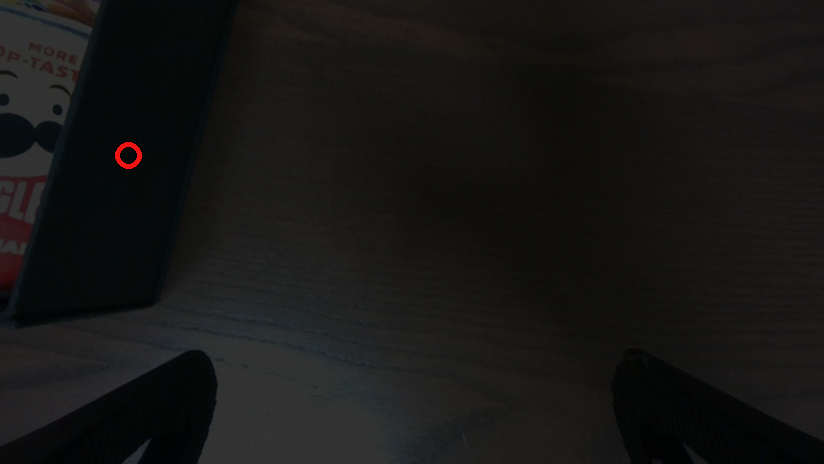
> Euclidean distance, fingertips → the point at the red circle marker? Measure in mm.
150
